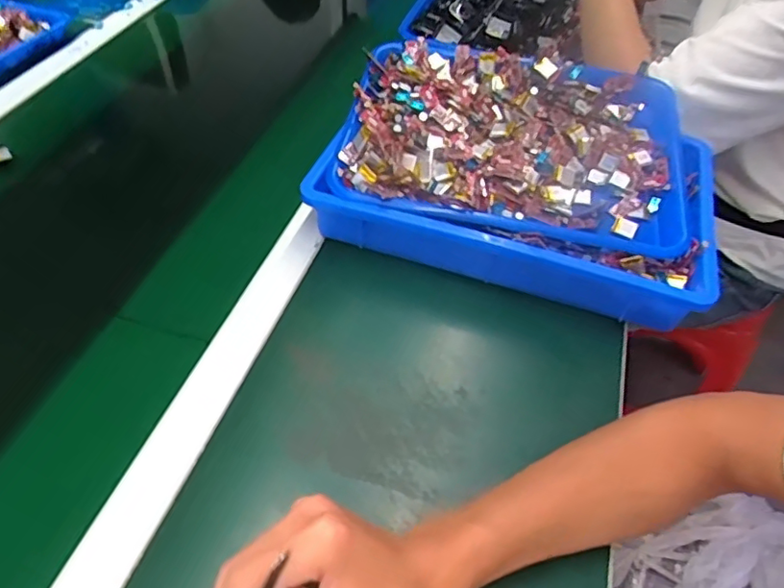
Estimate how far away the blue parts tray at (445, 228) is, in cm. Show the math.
Opposite edges: (299, 193), (710, 167)
True size ≈ 42.3 cm
Size in pixels = √((710 − 299)² + (193 − 167)²) = 412 px
Focal length ≈ 580 px
Distance = focal length × true size ÷ size in pixels = 580 × 42.3 ÷ 412 = 59.5 cm
